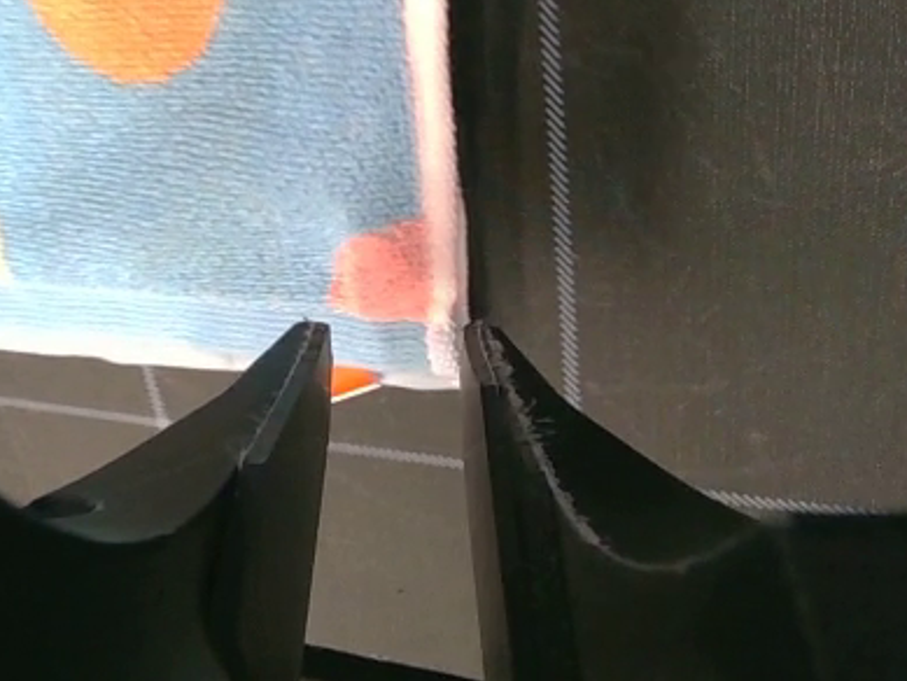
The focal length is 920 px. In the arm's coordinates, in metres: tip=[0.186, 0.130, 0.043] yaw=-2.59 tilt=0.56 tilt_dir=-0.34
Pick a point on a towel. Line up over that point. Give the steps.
Towel: pixel (57, 45)
Going straight down, the gripper lands at: (449, 273)
Offset right in the image ≈ -0.081 m
Offset up in the image ≈ 0.037 m
Image right, in the arm's axes = (cos(yaw), sin(yaw)) = (cos(-2.59), sin(-2.59)) = (-0.852, -0.524)
Image up, in the arm's axes = (-sin(yaw), cos(yaw)) = (0.524, -0.852)
Move = offset right * image right + offset up * image up = -0.081 * (-0.852, -0.524) + 0.037 * (0.524, -0.852) = (0.088, 0.011) m
New position = tip + move = (0.186, 0.130) + (0.088, 0.011) = (0.274, 0.141) m
Length of the move = sqrt(0.088^2 + 0.011^2) = 0.089 m
Lined up already (within 0.02 m)? 0.089 >= 0.02, so no
